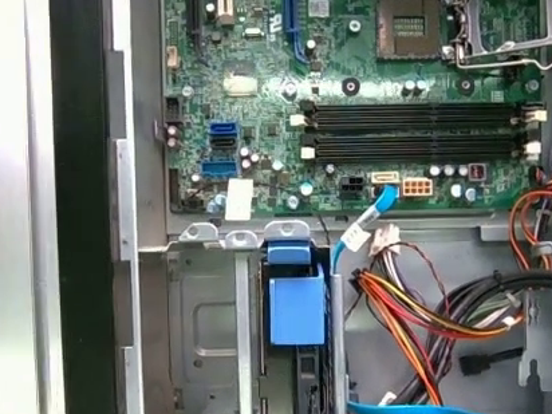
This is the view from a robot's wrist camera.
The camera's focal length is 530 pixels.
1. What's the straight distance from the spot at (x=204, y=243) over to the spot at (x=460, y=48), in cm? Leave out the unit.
23.2
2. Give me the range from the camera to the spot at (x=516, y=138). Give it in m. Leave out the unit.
0.341
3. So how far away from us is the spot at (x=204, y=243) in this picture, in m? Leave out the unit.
0.213
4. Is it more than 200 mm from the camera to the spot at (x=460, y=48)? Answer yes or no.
yes
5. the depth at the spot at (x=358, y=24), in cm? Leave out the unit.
35.1
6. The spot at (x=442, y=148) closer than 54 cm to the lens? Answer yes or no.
yes
